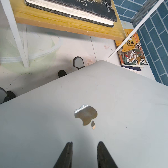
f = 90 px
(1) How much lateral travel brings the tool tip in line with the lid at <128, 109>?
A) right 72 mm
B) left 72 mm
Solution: A)
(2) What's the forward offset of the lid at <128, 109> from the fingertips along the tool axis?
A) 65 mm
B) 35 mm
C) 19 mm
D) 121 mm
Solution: A)
